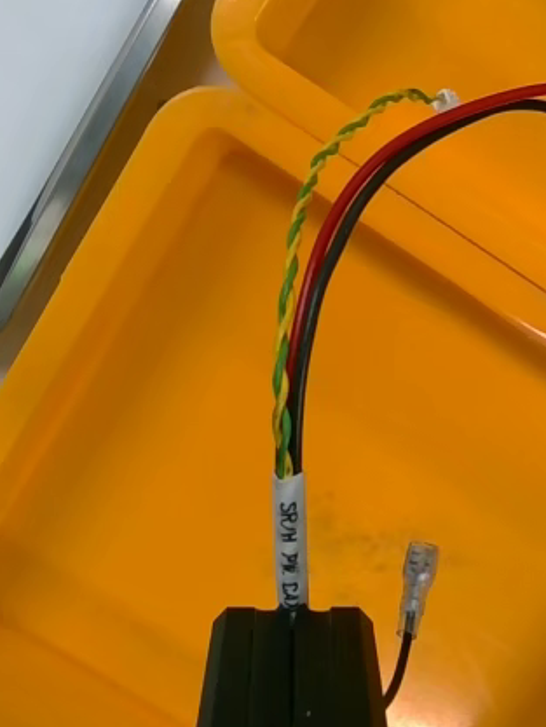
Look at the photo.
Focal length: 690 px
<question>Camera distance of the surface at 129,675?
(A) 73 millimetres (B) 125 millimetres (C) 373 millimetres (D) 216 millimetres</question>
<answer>C</answer>
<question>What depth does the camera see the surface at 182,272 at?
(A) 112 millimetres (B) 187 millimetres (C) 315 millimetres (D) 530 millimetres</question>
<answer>C</answer>
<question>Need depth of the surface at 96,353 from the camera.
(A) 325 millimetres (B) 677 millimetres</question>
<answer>A</answer>
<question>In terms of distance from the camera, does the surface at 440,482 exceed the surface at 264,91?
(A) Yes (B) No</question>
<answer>A</answer>
